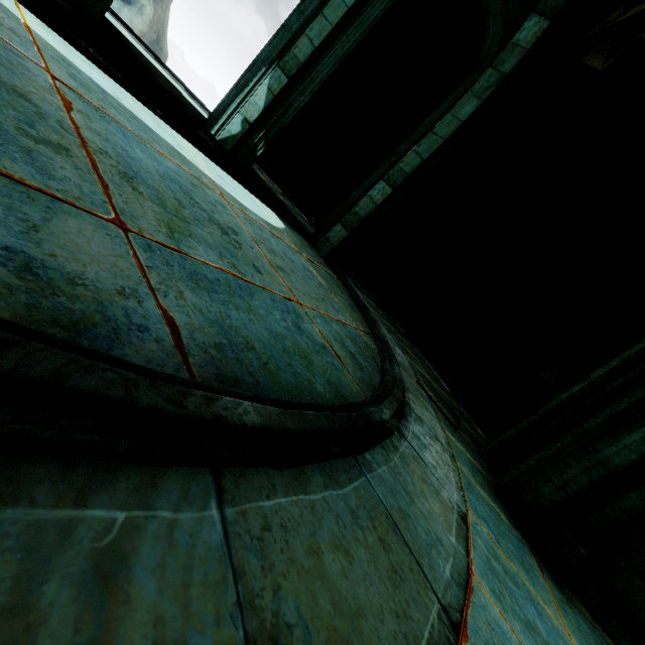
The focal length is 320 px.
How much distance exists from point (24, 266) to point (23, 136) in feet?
2.87

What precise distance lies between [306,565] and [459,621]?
0.82 meters

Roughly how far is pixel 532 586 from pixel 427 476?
109 centimetres

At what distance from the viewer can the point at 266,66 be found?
6.70 meters

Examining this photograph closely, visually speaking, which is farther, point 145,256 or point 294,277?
point 294,277

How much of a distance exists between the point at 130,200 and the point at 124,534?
1669mm

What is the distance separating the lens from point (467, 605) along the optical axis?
4.41ft

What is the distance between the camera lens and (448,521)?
6.01ft

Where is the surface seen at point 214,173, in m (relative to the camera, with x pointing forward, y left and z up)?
(4.07, 1.37, 1.88)

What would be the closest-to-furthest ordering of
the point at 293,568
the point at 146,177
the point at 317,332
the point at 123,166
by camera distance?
the point at 293,568 → the point at 123,166 → the point at 146,177 → the point at 317,332

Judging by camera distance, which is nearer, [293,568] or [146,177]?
[293,568]

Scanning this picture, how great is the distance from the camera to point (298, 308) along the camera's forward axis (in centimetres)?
275

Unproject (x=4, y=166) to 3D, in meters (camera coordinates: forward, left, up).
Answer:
(1.13, 1.11, 0.55)

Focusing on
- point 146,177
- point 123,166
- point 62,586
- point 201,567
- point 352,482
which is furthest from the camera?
point 146,177

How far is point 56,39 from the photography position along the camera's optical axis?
2.79 m

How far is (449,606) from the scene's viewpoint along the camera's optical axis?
1239mm

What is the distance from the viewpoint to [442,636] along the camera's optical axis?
3.54ft

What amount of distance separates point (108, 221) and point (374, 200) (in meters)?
5.87

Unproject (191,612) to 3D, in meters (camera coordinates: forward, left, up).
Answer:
(0.58, 0.24, -0.52)

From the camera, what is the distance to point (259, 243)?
10.9 ft

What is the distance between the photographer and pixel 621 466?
2846 millimetres

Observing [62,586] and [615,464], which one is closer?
[62,586]

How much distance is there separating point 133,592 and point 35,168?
1.51 metres
